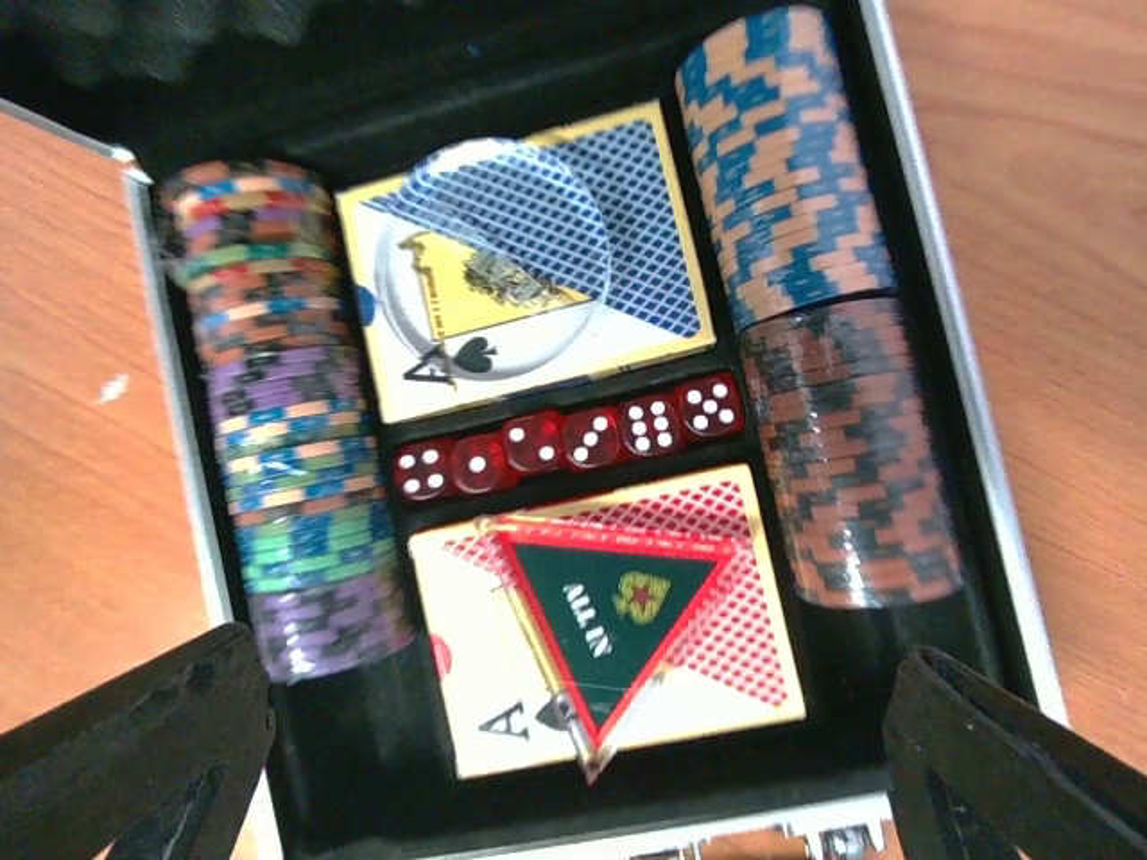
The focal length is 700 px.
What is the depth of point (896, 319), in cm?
16.2
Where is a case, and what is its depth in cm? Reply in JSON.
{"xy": [384, 85], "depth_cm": 17.7}
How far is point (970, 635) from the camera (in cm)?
17.1
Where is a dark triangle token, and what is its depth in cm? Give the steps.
Location: (612, 595)
Edge pixels: (501, 545), (664, 654)
Apparent span = sqrt((664 - 501)^2 + (654 - 545)^2) = 196 px
True span: about 4.9 cm
Depth = focal length * true span / apparent span = 700 * 4.9 / 196 = 17.5 cm
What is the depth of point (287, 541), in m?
0.173
